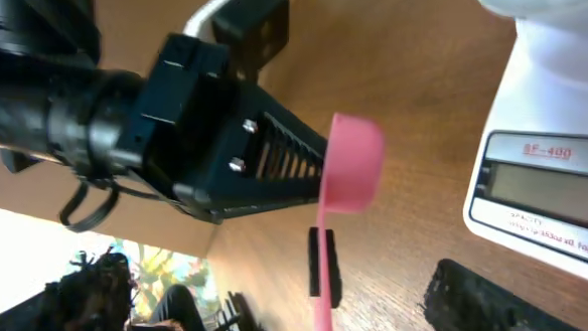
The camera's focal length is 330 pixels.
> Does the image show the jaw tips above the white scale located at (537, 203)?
No.
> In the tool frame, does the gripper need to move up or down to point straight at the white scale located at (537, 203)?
Go down.
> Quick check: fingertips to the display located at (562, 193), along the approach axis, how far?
6.3 centimetres from the fingertips.
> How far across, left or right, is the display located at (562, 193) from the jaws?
It's 13.4 centimetres right.
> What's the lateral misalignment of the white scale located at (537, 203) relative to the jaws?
About 12.9 centimetres right, I think.
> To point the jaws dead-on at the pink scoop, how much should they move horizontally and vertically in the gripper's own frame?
Correction is 2.8 centimetres right and 1.2 centimetres up.
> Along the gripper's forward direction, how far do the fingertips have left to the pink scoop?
I'd say 5.2 centimetres.
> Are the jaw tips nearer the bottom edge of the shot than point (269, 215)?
Yes.
